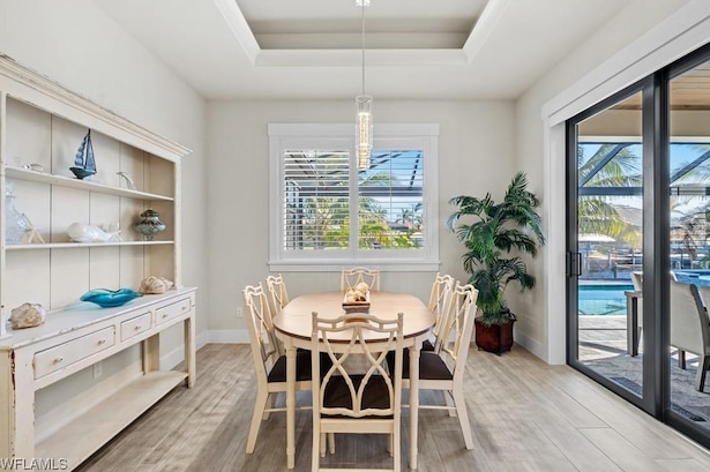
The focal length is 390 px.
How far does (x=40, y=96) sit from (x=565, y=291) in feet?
13.8

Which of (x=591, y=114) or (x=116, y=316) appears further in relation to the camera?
(x=591, y=114)

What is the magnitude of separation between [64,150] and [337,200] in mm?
2682

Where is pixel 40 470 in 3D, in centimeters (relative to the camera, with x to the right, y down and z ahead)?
(-151, 113, 188)

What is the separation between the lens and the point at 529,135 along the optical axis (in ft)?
13.8

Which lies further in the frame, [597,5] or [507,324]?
[507,324]

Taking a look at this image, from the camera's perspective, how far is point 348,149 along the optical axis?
4.56m

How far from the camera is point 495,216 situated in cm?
408

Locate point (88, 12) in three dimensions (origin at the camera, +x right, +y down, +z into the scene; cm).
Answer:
(-184, -155, 265)

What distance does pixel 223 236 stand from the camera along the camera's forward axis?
459 centimetres

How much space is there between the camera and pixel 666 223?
254 cm

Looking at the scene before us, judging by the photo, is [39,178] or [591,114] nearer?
[39,178]

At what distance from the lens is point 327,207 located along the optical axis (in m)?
4.57

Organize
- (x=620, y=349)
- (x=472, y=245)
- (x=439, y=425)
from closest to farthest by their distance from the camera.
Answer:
1. (x=439, y=425)
2. (x=620, y=349)
3. (x=472, y=245)

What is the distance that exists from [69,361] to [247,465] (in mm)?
1072

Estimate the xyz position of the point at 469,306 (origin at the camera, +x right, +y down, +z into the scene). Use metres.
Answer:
(0.69, 0.43, 2.35)

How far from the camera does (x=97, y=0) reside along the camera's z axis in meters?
2.65

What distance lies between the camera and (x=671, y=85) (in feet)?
8.24

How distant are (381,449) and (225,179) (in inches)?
136

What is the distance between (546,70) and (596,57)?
759mm

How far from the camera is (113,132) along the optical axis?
2535mm

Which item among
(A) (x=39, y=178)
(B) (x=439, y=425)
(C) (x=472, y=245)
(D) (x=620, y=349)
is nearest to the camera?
(A) (x=39, y=178)

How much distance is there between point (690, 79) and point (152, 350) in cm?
439
